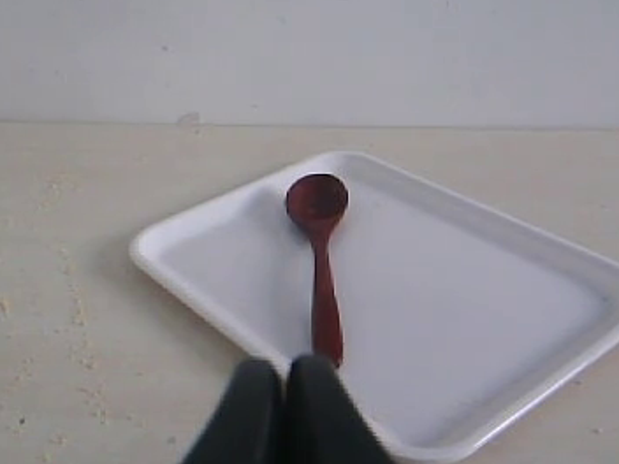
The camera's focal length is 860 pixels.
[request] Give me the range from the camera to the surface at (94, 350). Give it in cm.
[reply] 46.5
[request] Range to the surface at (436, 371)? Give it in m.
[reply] 0.436
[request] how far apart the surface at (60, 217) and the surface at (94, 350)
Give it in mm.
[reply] 158
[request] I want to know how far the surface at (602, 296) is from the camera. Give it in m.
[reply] 0.480
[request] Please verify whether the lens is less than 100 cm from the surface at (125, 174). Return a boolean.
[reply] true
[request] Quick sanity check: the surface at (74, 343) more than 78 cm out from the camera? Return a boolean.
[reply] false
